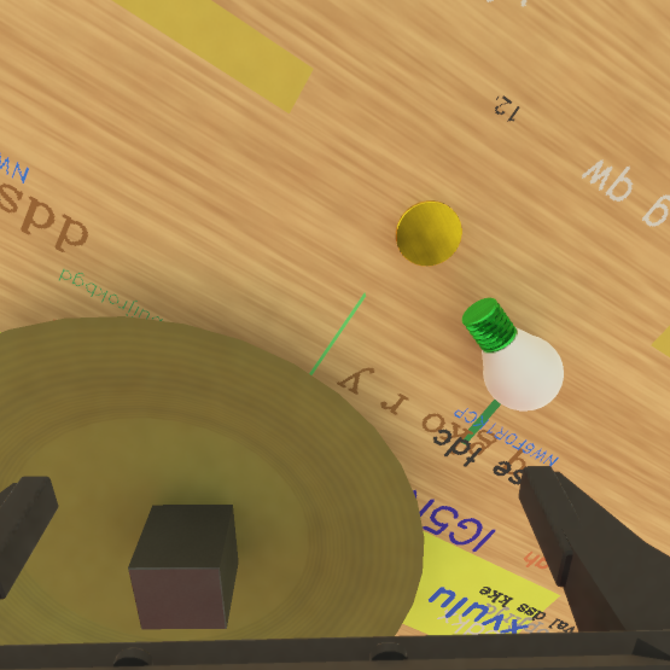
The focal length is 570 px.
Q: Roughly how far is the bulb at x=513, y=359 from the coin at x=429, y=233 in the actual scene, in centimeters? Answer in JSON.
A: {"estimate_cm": 4.4}
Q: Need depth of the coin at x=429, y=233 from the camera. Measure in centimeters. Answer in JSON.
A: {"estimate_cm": 16.6}
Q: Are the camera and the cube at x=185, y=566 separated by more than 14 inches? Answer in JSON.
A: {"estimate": false}
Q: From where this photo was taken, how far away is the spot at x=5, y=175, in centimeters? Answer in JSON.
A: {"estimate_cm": 15.9}
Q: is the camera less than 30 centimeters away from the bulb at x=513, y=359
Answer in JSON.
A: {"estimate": true}
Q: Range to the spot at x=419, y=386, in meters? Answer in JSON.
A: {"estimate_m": 0.191}
